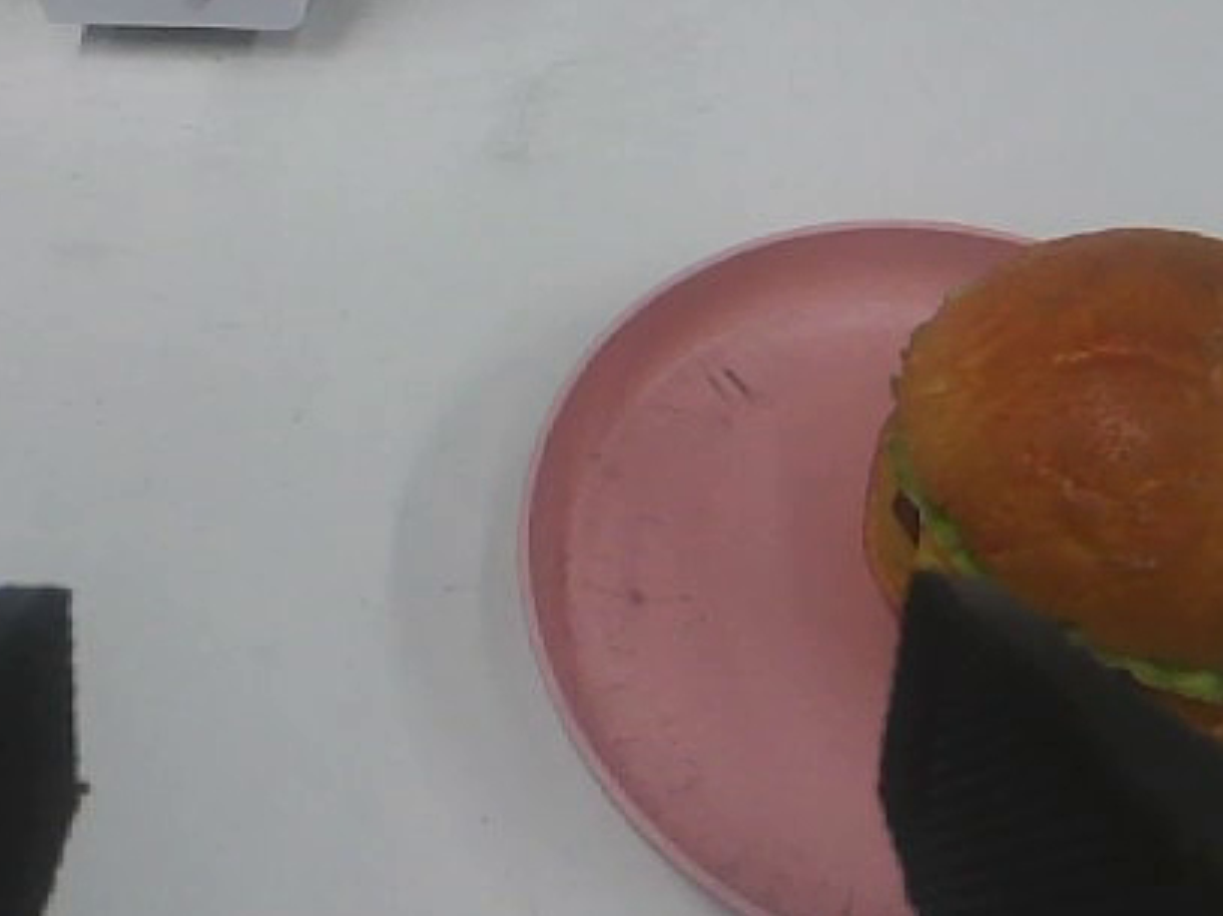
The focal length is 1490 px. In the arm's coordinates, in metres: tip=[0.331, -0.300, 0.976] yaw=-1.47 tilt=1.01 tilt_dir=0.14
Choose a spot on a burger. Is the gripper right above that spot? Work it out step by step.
Burger: at (1158, 451)
Where the gripper would land: below the image
Offset right in the image ≈ 0.131 m
Offset up in the image ≈ 0.108 m
Image right, in the arm's axes = (cos(yaw), sin(yaw)) = (cos(-1.47), sin(-1.47)) = (0.101, -0.995)
Image up, in the arm's axes = (-sin(yaw), cos(yaw)) = (0.995, 0.101)
Move = offset right × image right + offset up × image up = 0.131 × (0.101, -0.995) + 0.108 × (0.995, 0.101) = (0.121, -0.119) m
Goal = tip + move = (0.331, -0.300) + (0.121, -0.119) = (0.452, -0.419) m
Distance to move = √(0.121² + (-0.119)²) = 0.170 m
Lined up (within 0.02 m)? 0.170 ≥ 0.02, so no
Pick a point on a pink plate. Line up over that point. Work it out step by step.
Pink plate: at (707, 599)
Where the gripper would land: below the image
Offset right in the image ≈ 0.052 m
Offset up in the image ≈ 0.125 m
Image right, in the arm's axes = (cos(yaw), sin(yaw)) = (cos(-1.47), sin(-1.47)) = (0.101, -0.995)
Image up, in the arm's axes = (-sin(yaw), cos(yaw)) = (0.995, 0.101)
Move = offset right × image right + offset up × image up = 0.052 × (0.101, -0.995) + 0.125 × (0.995, 0.101) = (0.130, -0.039) m
Goal = tip + move = (0.331, -0.300) + (0.130, -0.039) = (0.461, -0.339) m
Distance to move = √(0.130² + (-0.039)²) = 0.136 m
Lined up already (within 0.02 m)? 0.136 ≥ 0.02, so no
